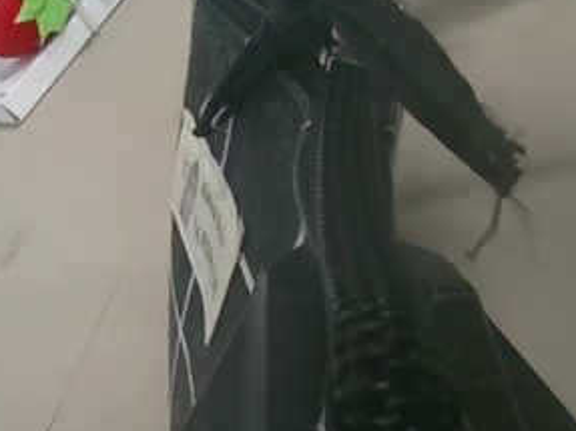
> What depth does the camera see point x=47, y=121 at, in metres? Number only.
0.664
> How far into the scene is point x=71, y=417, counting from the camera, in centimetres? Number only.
29.9
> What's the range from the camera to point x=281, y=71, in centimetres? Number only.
11.2
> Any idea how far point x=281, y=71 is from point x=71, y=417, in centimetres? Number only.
22.7
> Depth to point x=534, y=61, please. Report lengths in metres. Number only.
0.231
